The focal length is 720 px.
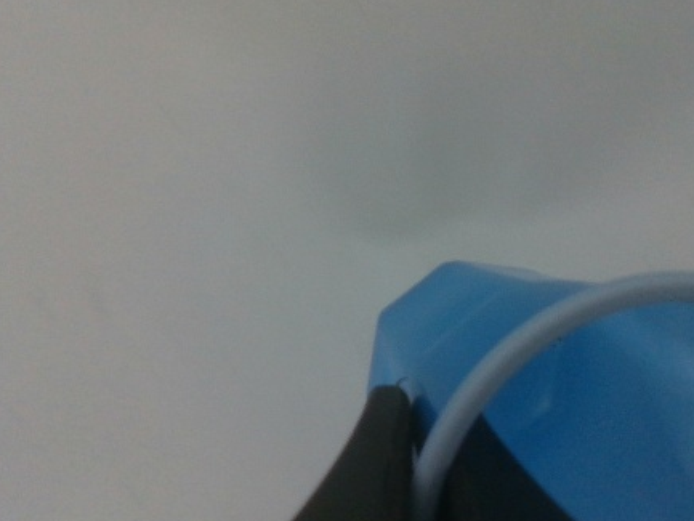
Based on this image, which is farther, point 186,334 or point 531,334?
point 186,334

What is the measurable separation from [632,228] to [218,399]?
14.3cm

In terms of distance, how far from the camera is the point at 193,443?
0.736ft

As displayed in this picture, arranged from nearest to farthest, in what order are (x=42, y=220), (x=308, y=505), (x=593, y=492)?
(x=308, y=505) < (x=593, y=492) < (x=42, y=220)

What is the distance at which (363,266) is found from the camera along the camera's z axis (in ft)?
0.74

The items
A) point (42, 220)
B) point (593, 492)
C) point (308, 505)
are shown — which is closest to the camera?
point (308, 505)

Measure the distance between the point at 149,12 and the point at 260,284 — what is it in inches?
3.42

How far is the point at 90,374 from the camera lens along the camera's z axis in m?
0.22

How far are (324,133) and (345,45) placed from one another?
28 millimetres

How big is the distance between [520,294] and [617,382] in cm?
5.1

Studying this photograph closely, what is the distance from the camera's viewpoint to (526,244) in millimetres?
231

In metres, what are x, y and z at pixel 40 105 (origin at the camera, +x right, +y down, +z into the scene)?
(-0.088, -0.045, 0.219)

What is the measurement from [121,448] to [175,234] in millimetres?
65

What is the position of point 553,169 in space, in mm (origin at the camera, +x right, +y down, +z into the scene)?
(67, -30, 231)

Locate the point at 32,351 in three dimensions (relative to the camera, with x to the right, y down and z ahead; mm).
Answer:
(-91, 27, 221)

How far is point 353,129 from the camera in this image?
0.23 meters

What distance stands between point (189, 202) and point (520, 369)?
0.11m

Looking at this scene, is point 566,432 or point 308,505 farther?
point 566,432

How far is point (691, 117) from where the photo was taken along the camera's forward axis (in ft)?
0.77

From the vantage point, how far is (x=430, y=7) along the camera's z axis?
22.7 cm

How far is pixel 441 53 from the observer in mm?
227

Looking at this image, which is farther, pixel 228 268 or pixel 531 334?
pixel 228 268

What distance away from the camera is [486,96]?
229 millimetres
